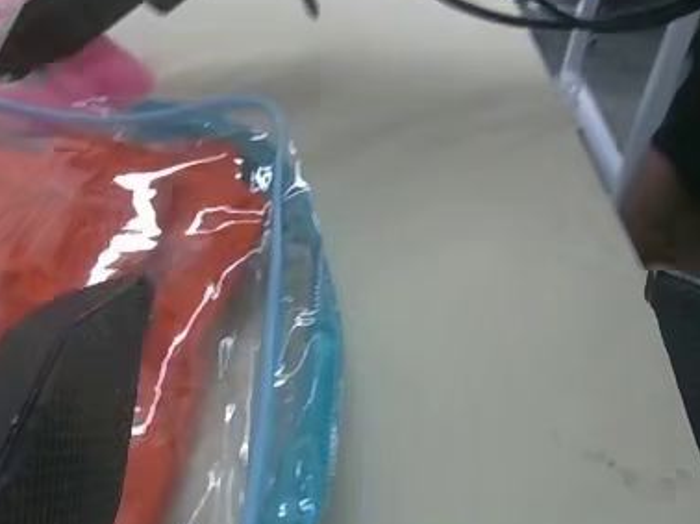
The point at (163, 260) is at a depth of 8.5 inches.
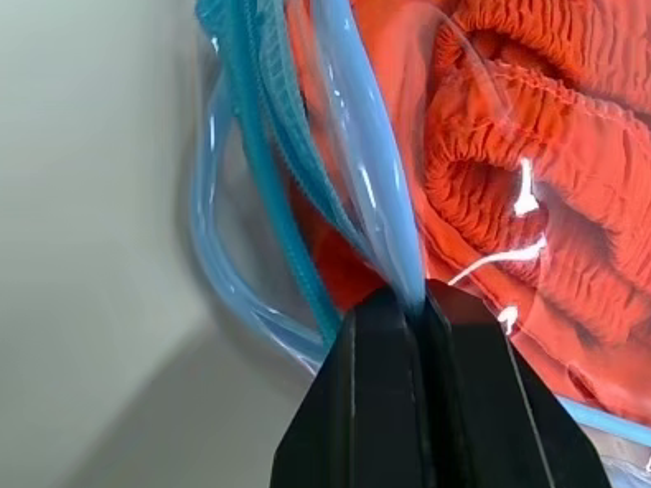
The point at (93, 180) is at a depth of 4.5 inches.
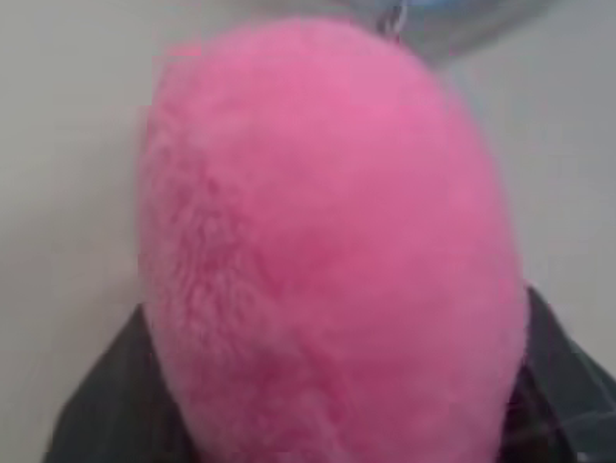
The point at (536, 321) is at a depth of 2.8 inches.
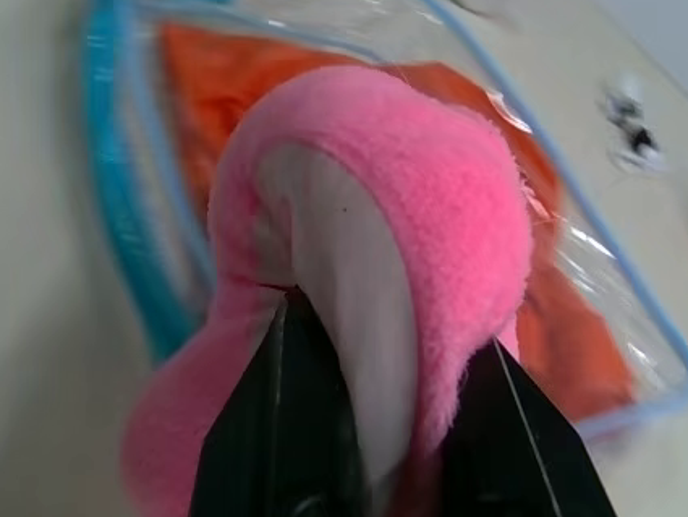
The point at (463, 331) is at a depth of 2.5 inches.
